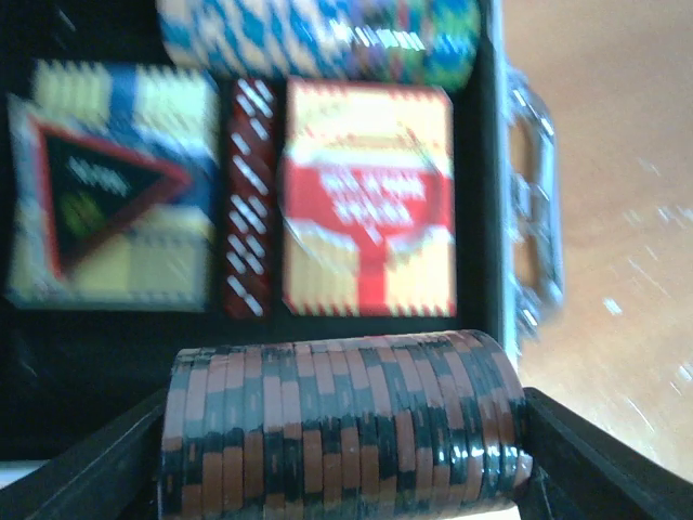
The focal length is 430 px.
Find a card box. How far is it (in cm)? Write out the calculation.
Pixel: (368, 200)
Endpoints: (368, 85), (368, 315)
Size in pixels = 315 - 85 = 230 px
Real size ≈ 9.2 cm
Distance from the camera = focal length * real size / size in pixels = 430 * 9.2 / 230 = 17.2 cm
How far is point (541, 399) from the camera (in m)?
0.081
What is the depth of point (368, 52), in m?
0.164
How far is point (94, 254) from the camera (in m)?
0.149
